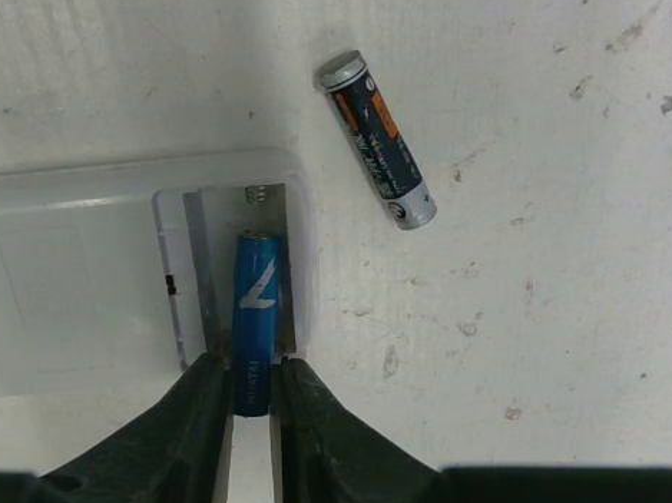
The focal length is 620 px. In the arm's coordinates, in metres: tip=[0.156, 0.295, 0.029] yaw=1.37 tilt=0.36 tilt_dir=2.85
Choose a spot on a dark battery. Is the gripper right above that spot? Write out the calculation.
Dark battery: pixel (344, 76)
Where the gripper would land: (249, 366)
Offset right in the picture ≈ 0.020 m
Offset up in the picture ≈ 0.064 m
Picture right, in the arm's axes = (cos(yaw), sin(yaw)) = (cos(1.37), sin(1.37)) = (0.199, 0.980)
Picture up, in the arm's axes = (-sin(yaw), cos(yaw)) = (-0.980, 0.199)
Move = offset right · picture right + offset up · picture up = 0.020 · (0.199, 0.980) + 0.064 · (-0.980, 0.199) = (-0.059, 0.032) m
Target = tip + move = (0.156, 0.295) + (-0.059, 0.032) = (0.097, 0.327) m
Length of the move = √((-0.059)² + 0.032²) = 0.067 m
Lined up (within 0.02 m)? 0.067 ≥ 0.02, so no
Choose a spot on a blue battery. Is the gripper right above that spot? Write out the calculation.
Blue battery: pixel (255, 268)
Where the gripper would land: (249, 366)
Offset right in the picture ≈ 0.002 m
Offset up in the picture ≈ 0.027 m
Picture right, in the arm's axes = (cos(yaw), sin(yaw)) = (cos(1.37), sin(1.37)) = (0.199, 0.980)
Picture up, in the arm's axes = (-sin(yaw), cos(yaw)) = (-0.980, 0.199)
Move = offset right · picture right + offset up · picture up = 0.002 · (0.199, 0.980) + 0.027 · (-0.980, 0.199) = (-0.026, 0.007) m
Target = tip + move = (0.156, 0.295) + (-0.026, 0.007) = (0.130, 0.302) m
Length of the move = √((-0.026)² + 0.007²) = 0.027 m
Lined up (within 0.02 m)? 0.027 ≥ 0.02, so no
